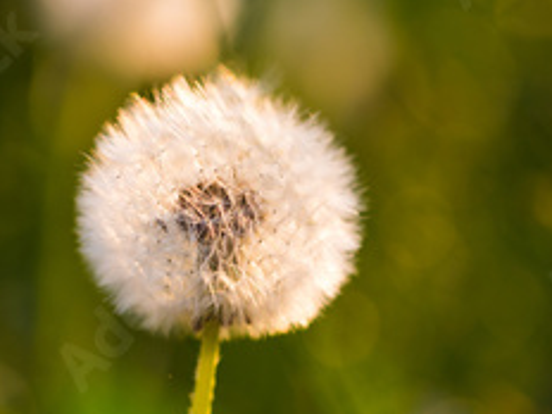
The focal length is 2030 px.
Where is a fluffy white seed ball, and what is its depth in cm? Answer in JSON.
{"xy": [220, 210], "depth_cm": 30.2}
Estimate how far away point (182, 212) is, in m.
0.302
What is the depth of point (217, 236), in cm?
29.8
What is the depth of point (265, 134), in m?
0.305
